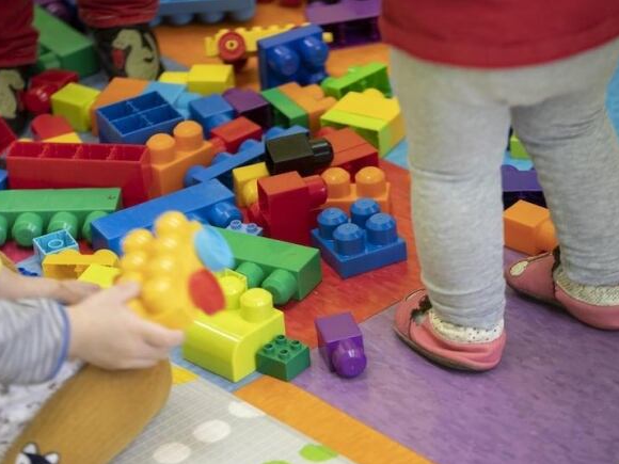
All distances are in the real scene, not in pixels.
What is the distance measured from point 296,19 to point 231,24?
124mm

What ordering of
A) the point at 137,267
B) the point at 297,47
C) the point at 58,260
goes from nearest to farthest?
the point at 137,267 < the point at 58,260 < the point at 297,47

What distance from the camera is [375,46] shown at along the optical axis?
196 cm

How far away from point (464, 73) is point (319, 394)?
39 cm

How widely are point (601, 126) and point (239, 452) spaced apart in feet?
1.65

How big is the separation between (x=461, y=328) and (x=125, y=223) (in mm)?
478

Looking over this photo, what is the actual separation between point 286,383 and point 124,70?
2.70ft

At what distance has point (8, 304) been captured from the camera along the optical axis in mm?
885

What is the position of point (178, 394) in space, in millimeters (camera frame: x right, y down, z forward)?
(-139, 172, 1154)

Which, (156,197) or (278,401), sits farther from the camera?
(156,197)

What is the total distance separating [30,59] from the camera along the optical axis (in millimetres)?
1800

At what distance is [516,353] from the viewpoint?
1230mm

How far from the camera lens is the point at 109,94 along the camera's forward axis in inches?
68.1

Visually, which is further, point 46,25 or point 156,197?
point 46,25

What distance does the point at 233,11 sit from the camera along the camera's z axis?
6.63 ft

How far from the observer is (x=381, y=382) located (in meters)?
1.20

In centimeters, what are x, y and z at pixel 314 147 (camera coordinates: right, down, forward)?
(1, -11, 147)

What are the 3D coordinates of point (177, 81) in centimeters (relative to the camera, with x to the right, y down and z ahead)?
(-22, -25, 180)

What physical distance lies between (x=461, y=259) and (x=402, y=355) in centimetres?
18

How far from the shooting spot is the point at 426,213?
1.11m

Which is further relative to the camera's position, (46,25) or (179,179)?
(46,25)

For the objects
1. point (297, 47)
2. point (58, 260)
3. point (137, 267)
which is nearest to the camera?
point (137, 267)

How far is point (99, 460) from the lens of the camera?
40.2 inches
